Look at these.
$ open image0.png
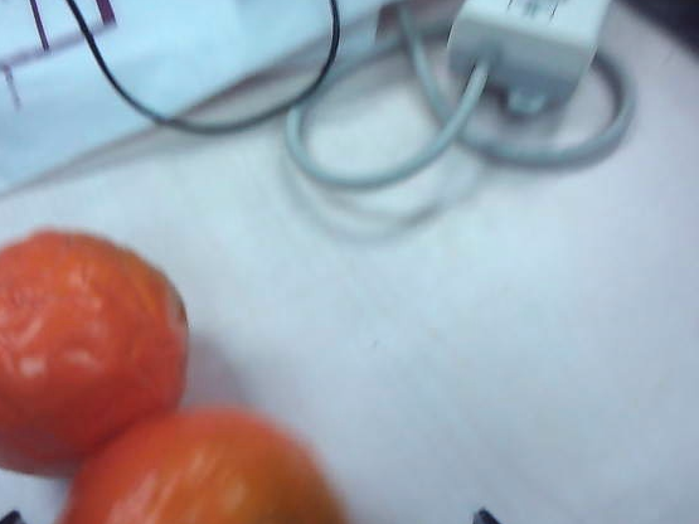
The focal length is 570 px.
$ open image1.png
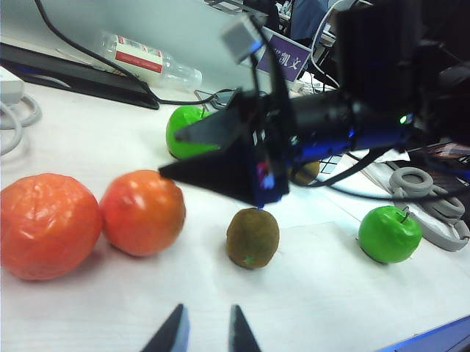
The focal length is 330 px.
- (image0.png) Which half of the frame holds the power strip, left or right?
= right
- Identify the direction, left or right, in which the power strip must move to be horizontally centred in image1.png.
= right
